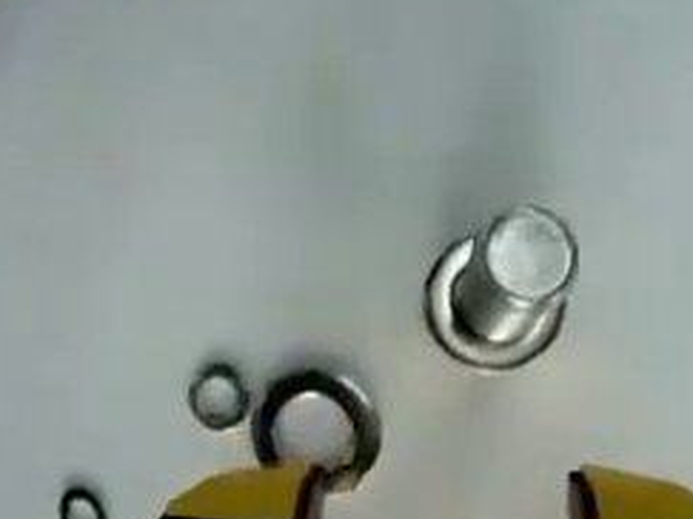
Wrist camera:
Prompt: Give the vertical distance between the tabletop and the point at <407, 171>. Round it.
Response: Around 0 centimetres.

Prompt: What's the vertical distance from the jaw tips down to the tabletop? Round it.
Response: Around 3 centimetres.

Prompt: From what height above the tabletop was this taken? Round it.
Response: Around 16 centimetres.

